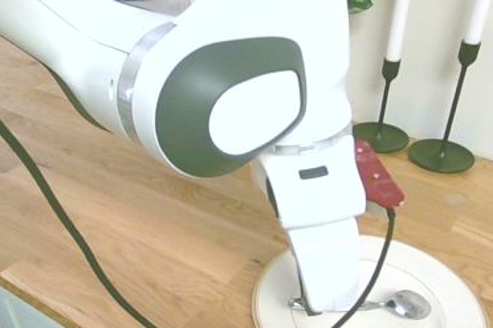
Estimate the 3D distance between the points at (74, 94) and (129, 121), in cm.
7.4
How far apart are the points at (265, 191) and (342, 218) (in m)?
0.068
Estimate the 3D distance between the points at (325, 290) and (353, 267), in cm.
2.8
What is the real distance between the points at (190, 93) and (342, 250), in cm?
16.4
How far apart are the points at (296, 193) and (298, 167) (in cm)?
2.5
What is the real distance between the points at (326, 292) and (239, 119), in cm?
15.8
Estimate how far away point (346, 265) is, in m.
0.387
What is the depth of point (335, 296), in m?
0.401
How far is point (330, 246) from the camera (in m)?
0.380
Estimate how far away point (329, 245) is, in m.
0.380
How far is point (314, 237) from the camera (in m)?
0.380
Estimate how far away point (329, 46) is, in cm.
34.9
